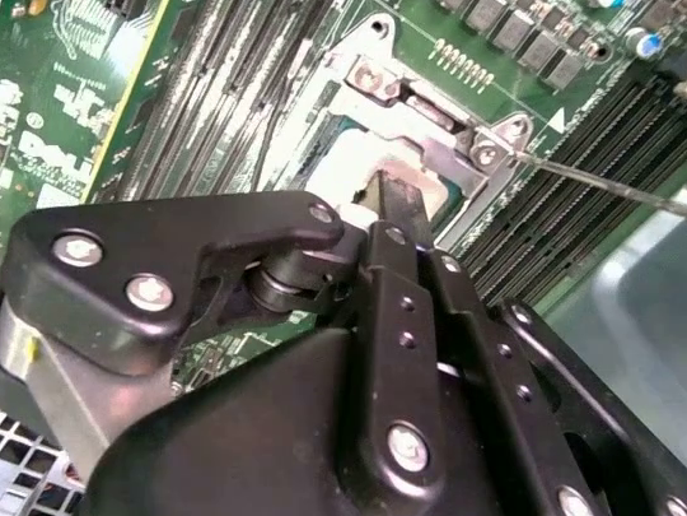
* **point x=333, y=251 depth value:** 11.6 cm
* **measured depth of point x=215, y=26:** 15.0 cm
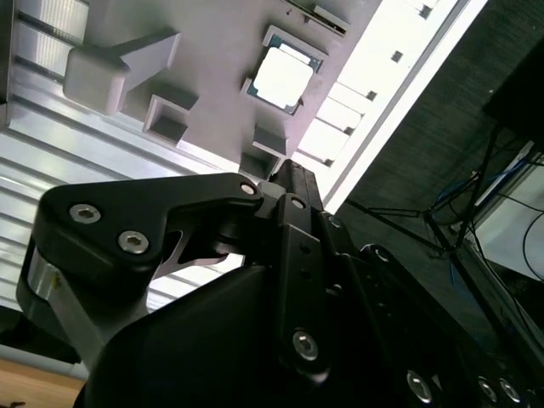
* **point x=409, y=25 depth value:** 28.9 cm
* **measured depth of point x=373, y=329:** 7.8 cm
